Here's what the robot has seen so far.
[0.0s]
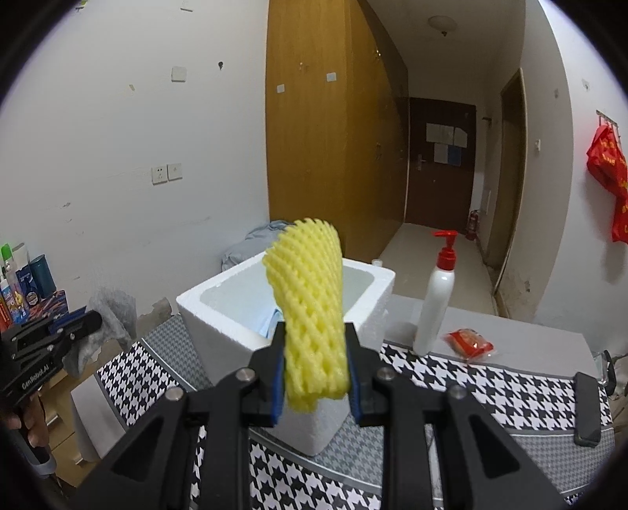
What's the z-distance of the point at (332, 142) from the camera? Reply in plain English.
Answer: The point at (332, 142) is at a depth of 1.26 meters.
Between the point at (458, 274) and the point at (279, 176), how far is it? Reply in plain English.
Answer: distance from the point at (279, 176) to the point at (458, 274) is roughly 1.93 meters
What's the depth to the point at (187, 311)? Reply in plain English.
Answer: The estimated depth of the point at (187, 311) from the camera is 0.20 meters.
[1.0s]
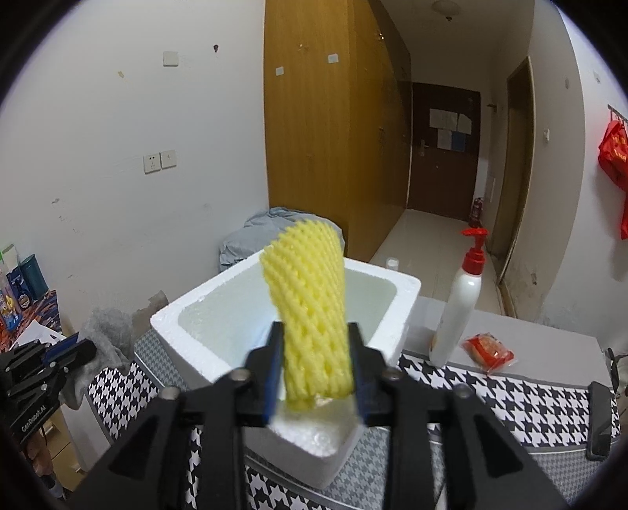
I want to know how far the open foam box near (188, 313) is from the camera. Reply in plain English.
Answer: From the lens, the open foam box near (188, 313) is about 0.18 meters away.
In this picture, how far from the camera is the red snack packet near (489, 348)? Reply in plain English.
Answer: Relative to the camera, the red snack packet near (489, 348) sits at a depth of 0.28 meters.
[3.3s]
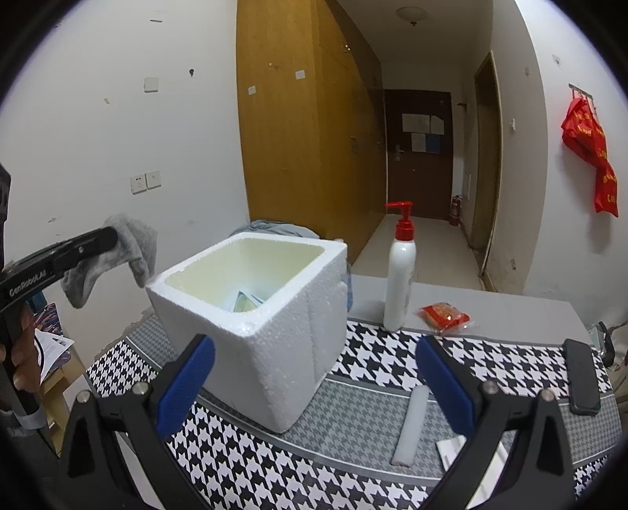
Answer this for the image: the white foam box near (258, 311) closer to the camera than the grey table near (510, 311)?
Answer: yep
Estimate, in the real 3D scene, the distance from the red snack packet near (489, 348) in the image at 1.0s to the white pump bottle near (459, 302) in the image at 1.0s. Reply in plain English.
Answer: The distance of the red snack packet near (489, 348) in the image at 1.0s from the white pump bottle near (459, 302) in the image at 1.0s is about 0.13 meters.
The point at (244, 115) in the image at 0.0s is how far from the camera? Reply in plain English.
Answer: Measured from the camera, the point at (244, 115) in the image at 0.0s is 1.23 meters away.
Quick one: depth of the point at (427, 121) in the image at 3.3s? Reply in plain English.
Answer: The point at (427, 121) in the image at 3.3s sits 2.82 meters from the camera.
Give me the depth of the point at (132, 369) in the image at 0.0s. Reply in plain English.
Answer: The depth of the point at (132, 369) in the image at 0.0s is 0.30 meters.
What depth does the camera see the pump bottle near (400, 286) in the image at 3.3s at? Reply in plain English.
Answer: The pump bottle near (400, 286) in the image at 3.3s sits 0.33 meters from the camera.
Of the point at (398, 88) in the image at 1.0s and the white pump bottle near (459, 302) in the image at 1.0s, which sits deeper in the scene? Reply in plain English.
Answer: Of the two, the point at (398, 88) in the image at 1.0s and the white pump bottle near (459, 302) in the image at 1.0s, the farther is the point at (398, 88) in the image at 1.0s.
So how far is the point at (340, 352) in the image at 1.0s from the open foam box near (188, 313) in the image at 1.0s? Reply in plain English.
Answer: Straight-line distance, the point at (340, 352) in the image at 1.0s to the open foam box near (188, 313) in the image at 1.0s: 0.15 meters.
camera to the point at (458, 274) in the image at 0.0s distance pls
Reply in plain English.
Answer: From the lens, the point at (458, 274) in the image at 0.0s is about 2.14 meters away.
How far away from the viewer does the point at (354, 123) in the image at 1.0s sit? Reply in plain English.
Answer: The estimated depth of the point at (354, 123) in the image at 1.0s from the camera is 1.16 meters.
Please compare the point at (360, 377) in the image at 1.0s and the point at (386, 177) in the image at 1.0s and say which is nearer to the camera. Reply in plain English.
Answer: Looking at the point at (360, 377) in the image at 1.0s and the point at (386, 177) in the image at 1.0s, the camera sits closer to the point at (360, 377) in the image at 1.0s.
